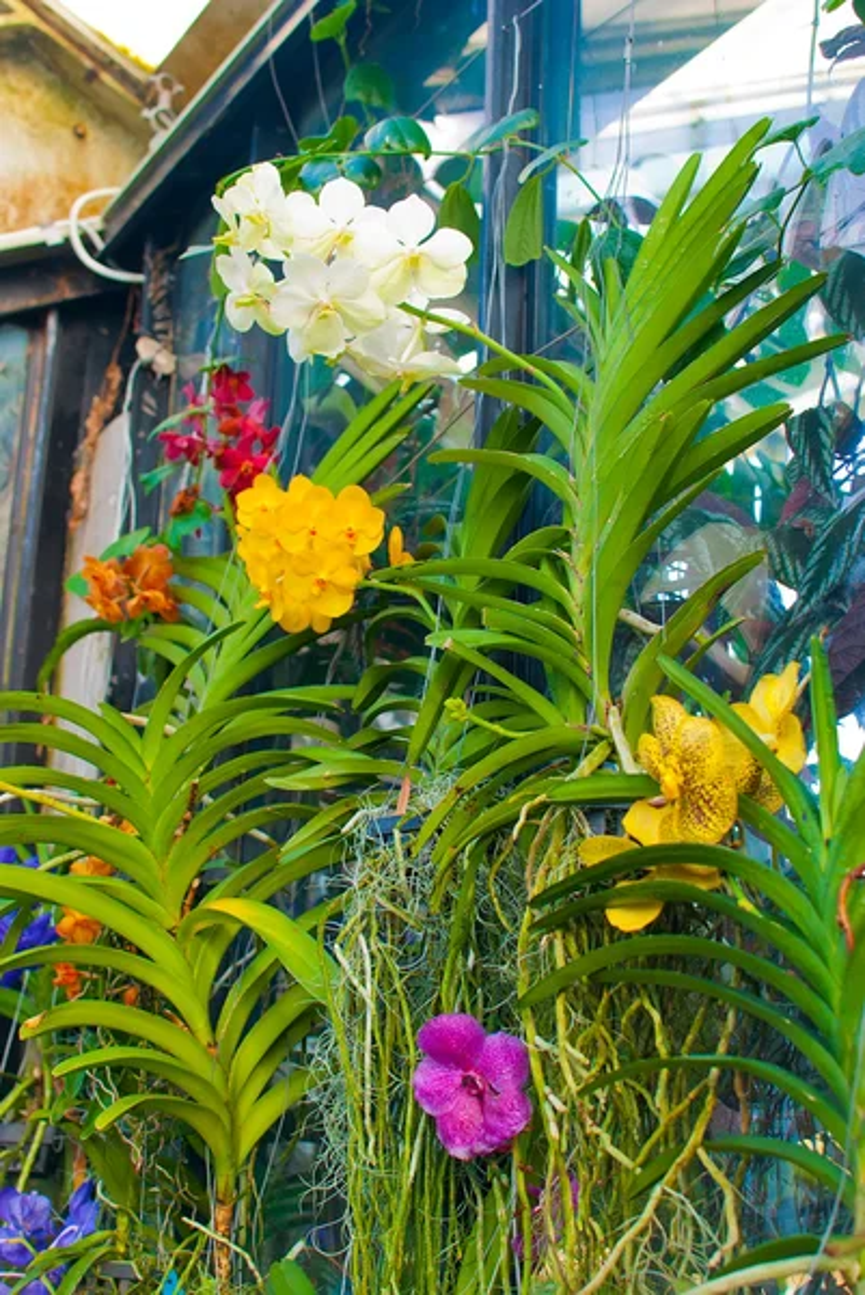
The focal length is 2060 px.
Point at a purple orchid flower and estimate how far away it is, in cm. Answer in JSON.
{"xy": [473, 1084], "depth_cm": 128.3}
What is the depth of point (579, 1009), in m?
1.239
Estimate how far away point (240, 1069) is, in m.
1.513
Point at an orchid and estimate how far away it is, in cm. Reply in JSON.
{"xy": [307, 549], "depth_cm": 150.6}
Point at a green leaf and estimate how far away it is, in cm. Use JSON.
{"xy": [676, 642], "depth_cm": 127.2}
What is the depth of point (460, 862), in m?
1.364
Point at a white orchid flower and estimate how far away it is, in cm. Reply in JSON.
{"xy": [413, 253], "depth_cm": 146.8}
